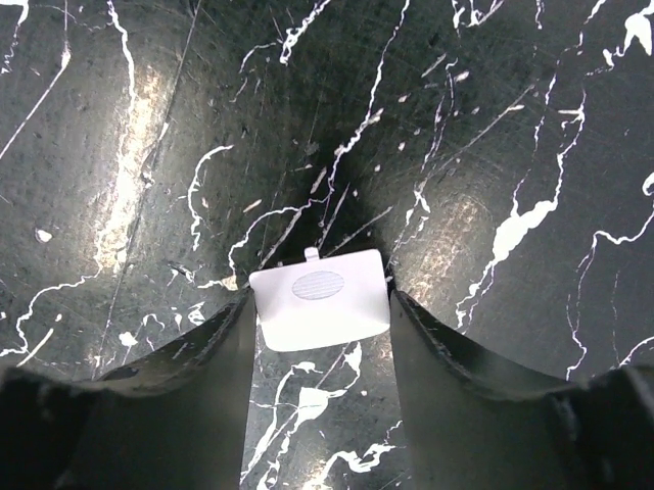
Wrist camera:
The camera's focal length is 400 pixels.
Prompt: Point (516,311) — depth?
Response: 159 millimeters.

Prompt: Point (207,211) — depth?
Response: 139 millimeters.

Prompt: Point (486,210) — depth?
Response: 143 millimeters.

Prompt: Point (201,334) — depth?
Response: 100 millimeters.

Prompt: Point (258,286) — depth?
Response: 146 millimeters.

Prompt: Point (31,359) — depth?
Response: 160 millimeters.

